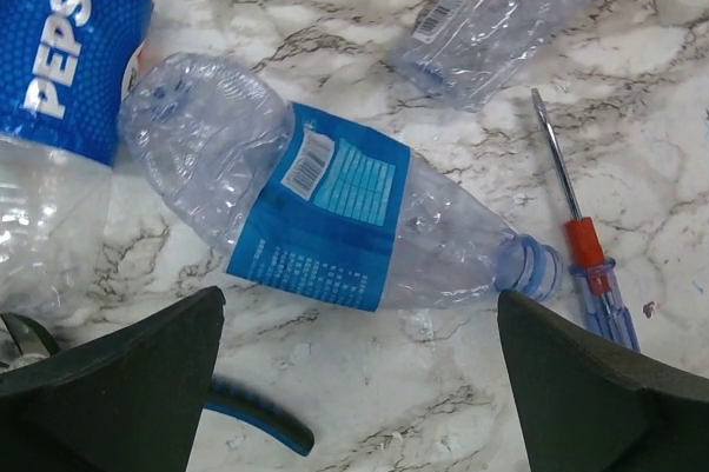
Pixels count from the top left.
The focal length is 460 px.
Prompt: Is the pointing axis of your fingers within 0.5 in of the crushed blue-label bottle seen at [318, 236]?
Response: No

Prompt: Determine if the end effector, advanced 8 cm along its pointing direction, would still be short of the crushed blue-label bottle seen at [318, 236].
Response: No

